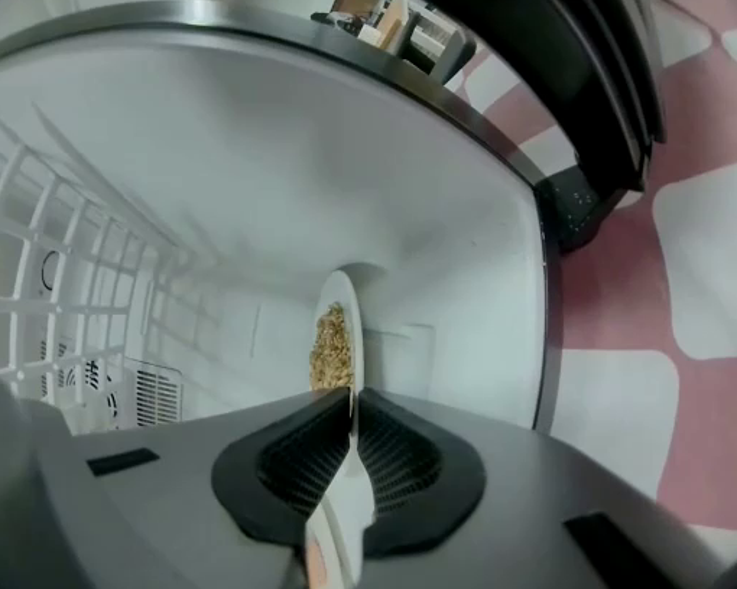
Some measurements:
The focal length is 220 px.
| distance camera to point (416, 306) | 107 millimeters |
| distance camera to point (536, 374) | 59 millimeters |
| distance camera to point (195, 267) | 183 millimeters |
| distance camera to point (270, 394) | 210 millimeters |
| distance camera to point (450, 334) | 89 millimeters |
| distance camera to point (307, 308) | 233 millimeters |
